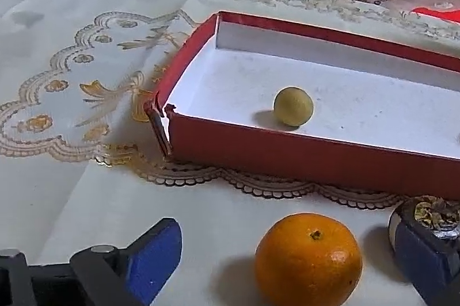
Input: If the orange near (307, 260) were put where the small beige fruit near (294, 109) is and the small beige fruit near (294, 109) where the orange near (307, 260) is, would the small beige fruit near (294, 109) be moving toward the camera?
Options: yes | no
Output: yes
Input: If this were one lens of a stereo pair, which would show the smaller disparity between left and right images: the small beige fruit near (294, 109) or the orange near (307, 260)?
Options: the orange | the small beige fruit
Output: the small beige fruit
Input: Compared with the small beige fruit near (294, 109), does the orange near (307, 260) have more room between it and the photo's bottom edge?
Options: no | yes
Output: no
